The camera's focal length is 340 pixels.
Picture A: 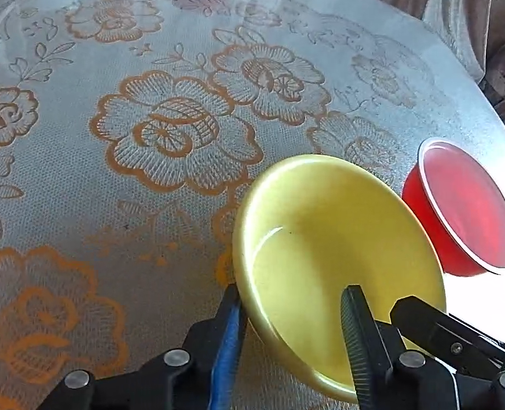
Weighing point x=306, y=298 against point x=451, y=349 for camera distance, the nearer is point x=451, y=349.
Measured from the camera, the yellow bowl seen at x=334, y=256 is 0.18 m away.
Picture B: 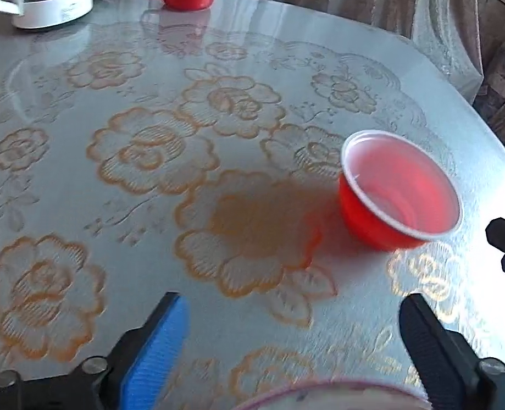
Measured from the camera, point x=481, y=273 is 0.27 m away.
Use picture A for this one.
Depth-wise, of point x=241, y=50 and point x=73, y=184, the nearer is point x=73, y=184.
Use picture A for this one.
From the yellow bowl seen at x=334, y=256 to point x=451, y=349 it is 0.09 m.
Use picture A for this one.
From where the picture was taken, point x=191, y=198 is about 0.19 m away.
